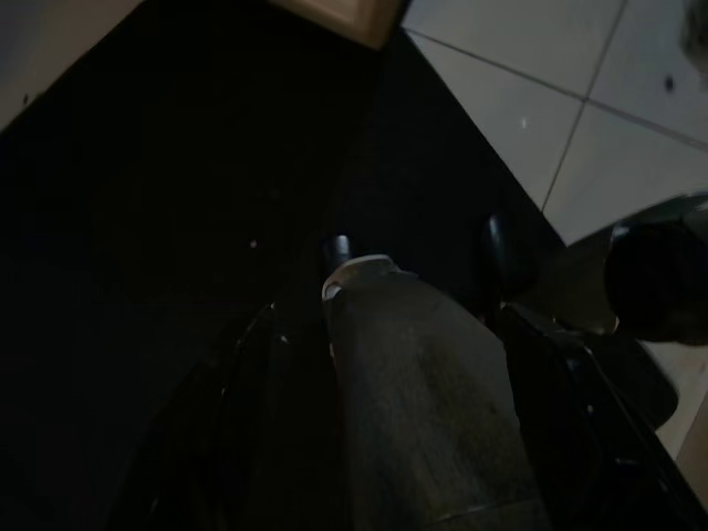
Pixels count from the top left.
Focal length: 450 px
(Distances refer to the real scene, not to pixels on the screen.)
The distance of the point at [604, 58] from the point at [489, 147] is about 224mm.
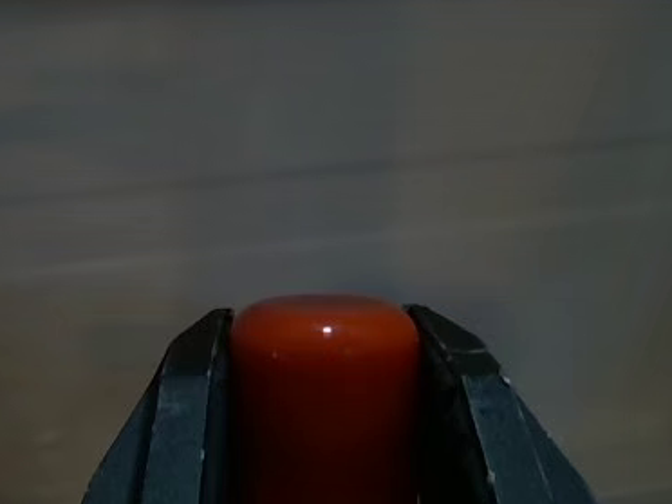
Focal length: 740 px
The distance of the point at [158, 447] from the point at [185, 436] is about 3mm.
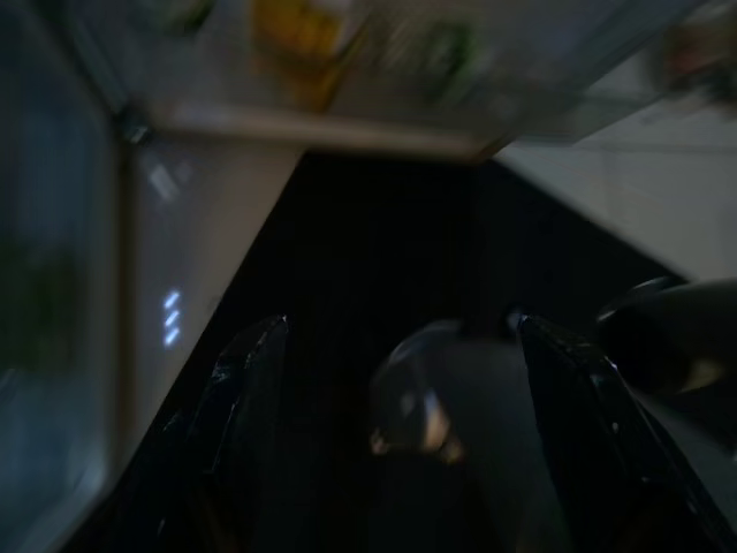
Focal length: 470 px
The distance of the point at [258, 375] from the point at [658, 461] is about 65mm.
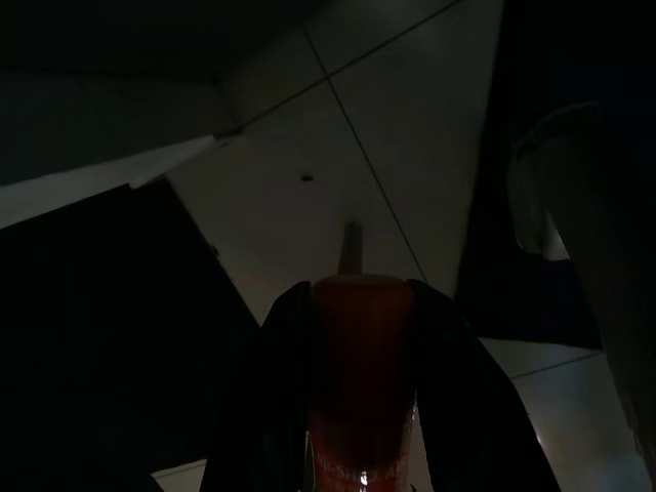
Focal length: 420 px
The distance of the point at [358, 147] from the point at [337, 465] is about 659mm.
